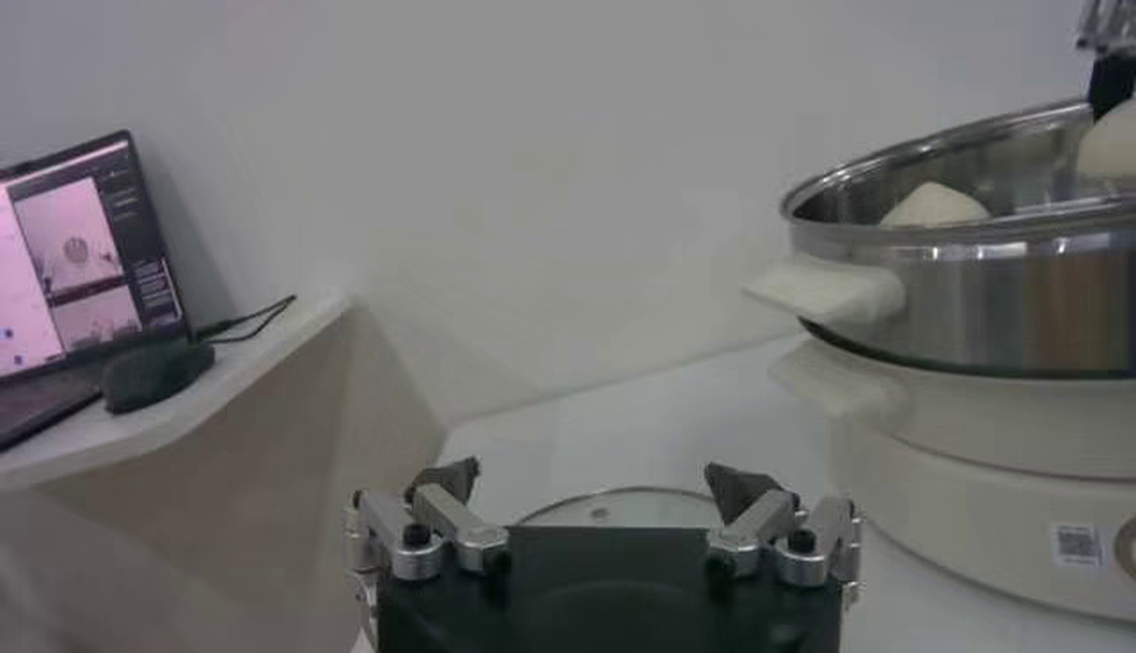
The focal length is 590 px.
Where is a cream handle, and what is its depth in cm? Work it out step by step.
Pixel: (826, 291)
Opposite edges: (756, 279), (903, 305)
Size in the image = sqrt((903 - 756)^2 + (305 - 279)^2) = 149 px
Physical size ≈ 8.3 cm
Depth = focal length * physical size / size in the image = 590 * 8.3 / 149 = 32.9 cm
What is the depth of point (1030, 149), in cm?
42.7
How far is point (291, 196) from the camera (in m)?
0.699
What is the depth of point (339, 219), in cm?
70.4
